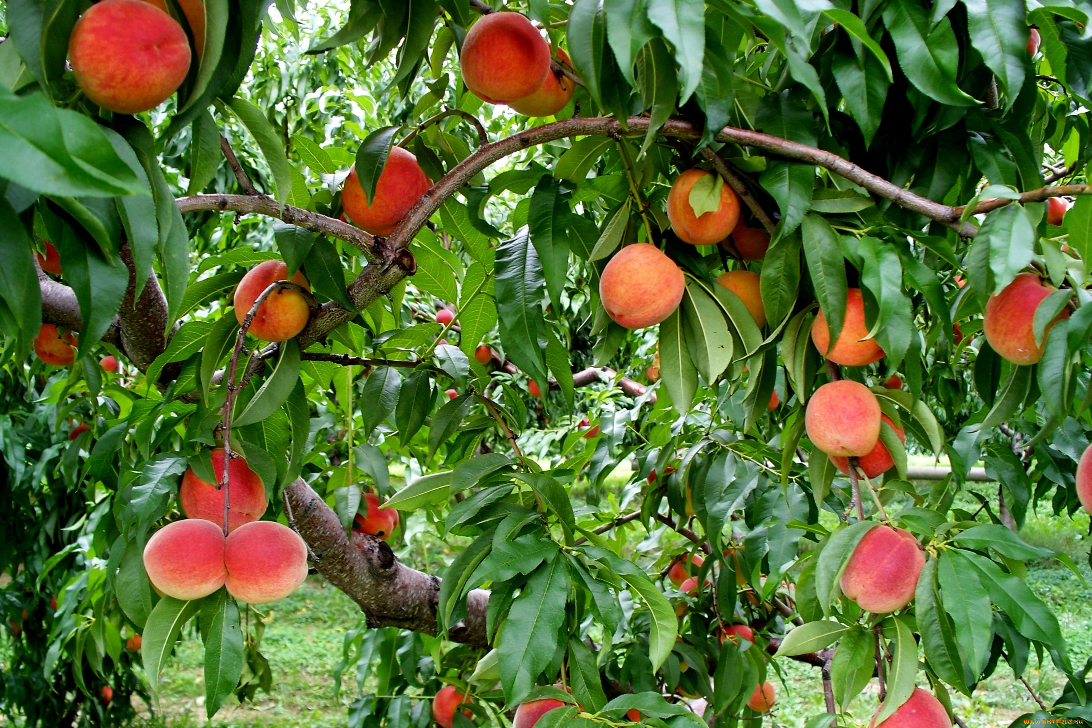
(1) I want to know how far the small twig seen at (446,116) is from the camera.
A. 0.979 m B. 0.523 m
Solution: A
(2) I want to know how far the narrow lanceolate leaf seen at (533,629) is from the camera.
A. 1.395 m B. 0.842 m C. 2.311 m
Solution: B
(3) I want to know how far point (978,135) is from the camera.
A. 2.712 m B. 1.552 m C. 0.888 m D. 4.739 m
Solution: C
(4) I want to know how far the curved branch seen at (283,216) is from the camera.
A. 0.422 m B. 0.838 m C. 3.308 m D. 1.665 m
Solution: B
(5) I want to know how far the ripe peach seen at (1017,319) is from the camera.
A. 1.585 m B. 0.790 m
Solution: B
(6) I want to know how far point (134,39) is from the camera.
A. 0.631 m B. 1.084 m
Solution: A
